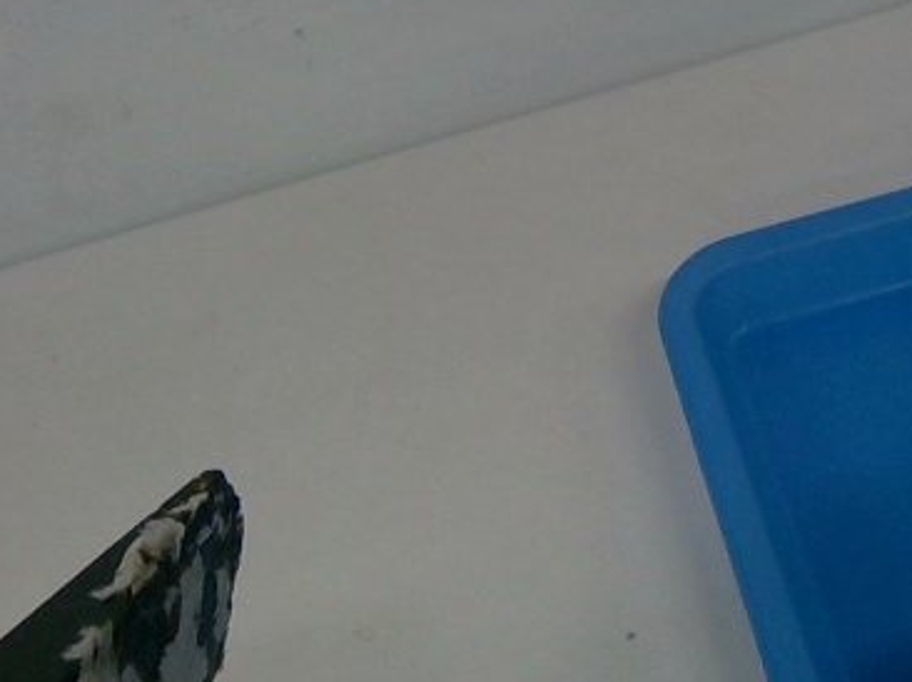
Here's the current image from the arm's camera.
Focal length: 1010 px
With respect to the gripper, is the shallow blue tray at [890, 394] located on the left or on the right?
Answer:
Confirmed: right.
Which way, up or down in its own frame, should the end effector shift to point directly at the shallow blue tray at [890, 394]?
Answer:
You'd move down.
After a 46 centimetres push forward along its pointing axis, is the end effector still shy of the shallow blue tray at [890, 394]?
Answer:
Nope.
